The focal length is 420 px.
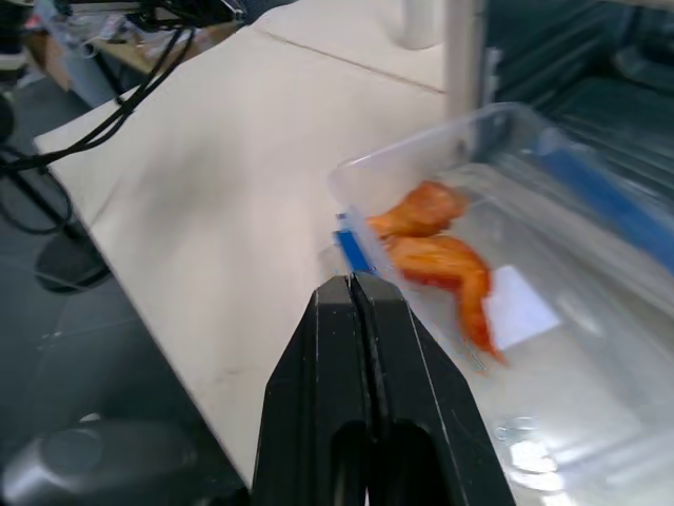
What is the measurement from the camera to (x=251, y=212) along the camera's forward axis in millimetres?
393

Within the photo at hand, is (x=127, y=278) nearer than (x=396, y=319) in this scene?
No

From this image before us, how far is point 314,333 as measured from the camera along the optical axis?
6.9 centimetres

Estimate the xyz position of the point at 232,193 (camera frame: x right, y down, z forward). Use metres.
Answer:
(-0.096, -0.058, 0.417)

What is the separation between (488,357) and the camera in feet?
0.792

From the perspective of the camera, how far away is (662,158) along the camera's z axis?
27.1cm

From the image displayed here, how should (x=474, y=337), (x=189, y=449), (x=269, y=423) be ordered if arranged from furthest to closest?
(x=189, y=449), (x=474, y=337), (x=269, y=423)

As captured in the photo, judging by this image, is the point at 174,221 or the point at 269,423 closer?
the point at 269,423

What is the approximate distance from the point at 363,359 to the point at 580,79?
1.246 ft

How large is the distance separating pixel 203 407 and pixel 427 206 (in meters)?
0.204

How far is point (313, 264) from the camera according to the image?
0.329m

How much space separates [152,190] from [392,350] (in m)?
0.445

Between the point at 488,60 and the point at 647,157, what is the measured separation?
0.126 m

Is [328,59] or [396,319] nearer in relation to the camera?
[396,319]

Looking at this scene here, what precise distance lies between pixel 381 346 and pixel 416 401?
1.0 centimetres

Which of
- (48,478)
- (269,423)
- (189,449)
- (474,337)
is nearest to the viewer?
(269,423)

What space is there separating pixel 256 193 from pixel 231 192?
0.097ft

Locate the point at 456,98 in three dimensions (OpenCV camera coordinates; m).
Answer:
(0.087, -0.103, 0.280)

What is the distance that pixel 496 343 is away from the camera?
246 millimetres

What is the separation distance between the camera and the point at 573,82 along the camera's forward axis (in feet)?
1.113

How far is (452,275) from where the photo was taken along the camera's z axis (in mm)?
248

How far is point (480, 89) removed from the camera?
0.281 meters

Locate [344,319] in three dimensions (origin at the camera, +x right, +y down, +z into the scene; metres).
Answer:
(0.003, 0.012, 0.072)
